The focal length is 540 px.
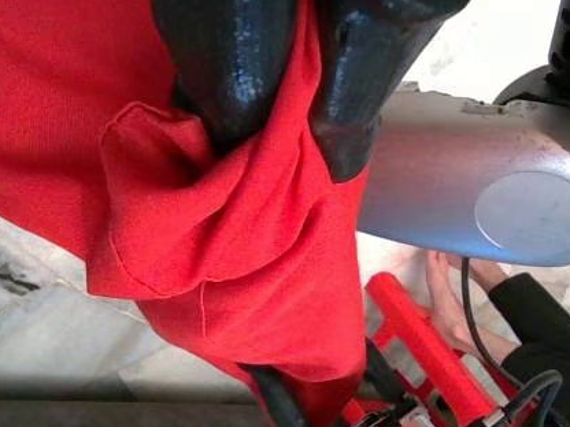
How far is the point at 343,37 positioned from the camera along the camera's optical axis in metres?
0.06

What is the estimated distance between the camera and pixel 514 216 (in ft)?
0.89

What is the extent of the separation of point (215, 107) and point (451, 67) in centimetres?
108.9

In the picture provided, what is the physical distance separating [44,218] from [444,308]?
46.71 inches

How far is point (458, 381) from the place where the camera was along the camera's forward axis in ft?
3.69

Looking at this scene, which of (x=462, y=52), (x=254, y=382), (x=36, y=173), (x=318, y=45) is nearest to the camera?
(x=318, y=45)

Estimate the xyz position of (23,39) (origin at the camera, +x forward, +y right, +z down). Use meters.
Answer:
(0.116, -0.059, -0.039)

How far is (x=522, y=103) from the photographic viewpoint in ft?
0.94

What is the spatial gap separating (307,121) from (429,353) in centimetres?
118.6

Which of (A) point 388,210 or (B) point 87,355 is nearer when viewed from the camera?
(A) point 388,210

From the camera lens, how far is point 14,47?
117 millimetres

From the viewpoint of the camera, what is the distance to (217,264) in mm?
77

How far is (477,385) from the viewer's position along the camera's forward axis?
1124mm

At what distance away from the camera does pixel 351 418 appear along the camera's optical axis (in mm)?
269

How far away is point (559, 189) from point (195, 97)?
241mm

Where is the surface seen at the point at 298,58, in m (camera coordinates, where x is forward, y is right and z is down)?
(0.061, 0.001, -0.018)

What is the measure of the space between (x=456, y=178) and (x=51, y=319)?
0.92 m

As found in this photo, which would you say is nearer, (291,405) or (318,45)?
(318,45)

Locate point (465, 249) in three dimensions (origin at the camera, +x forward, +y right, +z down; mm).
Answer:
(290, 95, 19)

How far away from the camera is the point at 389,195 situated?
28.6cm

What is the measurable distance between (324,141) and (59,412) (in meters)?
1.06

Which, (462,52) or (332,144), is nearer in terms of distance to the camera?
(332,144)

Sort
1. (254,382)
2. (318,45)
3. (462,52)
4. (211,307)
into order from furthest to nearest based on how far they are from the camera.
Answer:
(462,52) > (254,382) > (211,307) > (318,45)
